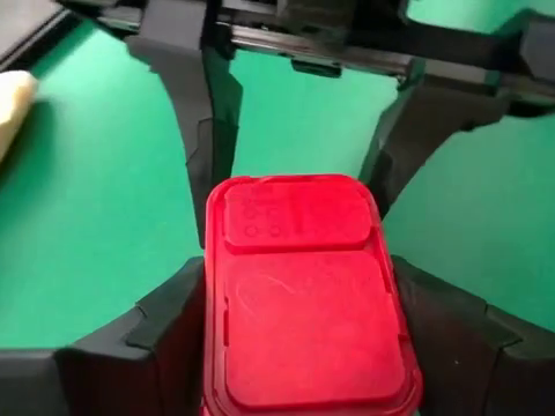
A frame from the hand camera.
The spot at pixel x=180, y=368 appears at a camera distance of 2.8 inches.
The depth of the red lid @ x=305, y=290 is 3.6 inches.
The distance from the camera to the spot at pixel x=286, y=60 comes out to 13.9 inches.
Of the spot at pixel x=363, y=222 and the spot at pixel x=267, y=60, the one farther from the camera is the spot at pixel x=267, y=60.
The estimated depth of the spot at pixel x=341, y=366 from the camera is 3.2 inches.
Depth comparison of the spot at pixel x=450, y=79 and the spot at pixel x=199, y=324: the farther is the spot at pixel x=450, y=79.
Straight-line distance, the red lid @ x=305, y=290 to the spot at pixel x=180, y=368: 1.4 inches.
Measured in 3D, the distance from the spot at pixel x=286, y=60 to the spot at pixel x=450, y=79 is 10.0 inches.
